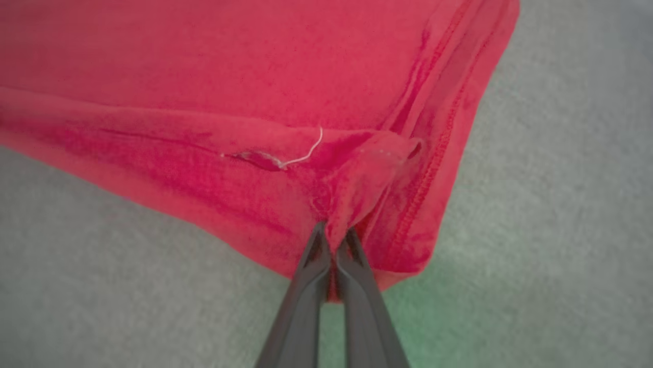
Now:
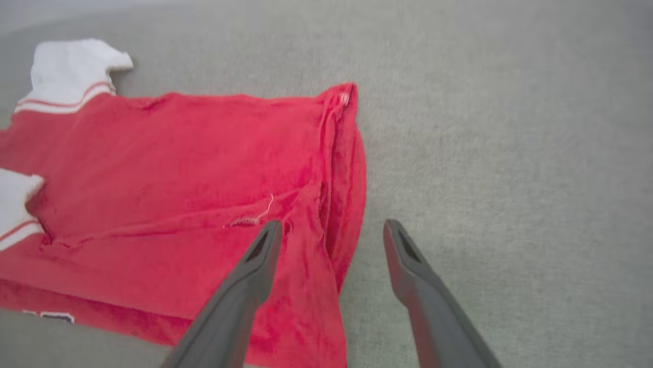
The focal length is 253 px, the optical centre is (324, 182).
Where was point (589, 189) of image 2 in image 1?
out of view
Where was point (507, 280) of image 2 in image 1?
out of view
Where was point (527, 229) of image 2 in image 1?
[592, 344]
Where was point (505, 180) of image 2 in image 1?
[594, 271]
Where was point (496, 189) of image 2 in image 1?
[579, 278]
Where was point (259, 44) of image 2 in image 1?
out of view
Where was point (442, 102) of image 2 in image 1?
[557, 129]
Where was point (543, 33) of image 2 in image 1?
out of view
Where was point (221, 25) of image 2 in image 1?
out of view
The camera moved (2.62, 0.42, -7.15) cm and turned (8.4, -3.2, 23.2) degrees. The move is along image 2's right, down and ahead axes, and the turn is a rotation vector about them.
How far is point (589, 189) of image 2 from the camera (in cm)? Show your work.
Match in image 1: out of view, so can't triangulate
Depth by eye ≈ 17.9 cm
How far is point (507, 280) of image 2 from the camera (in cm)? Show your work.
Match in image 1: out of view, so can't triangulate
Depth by eye ≈ 16.6 cm
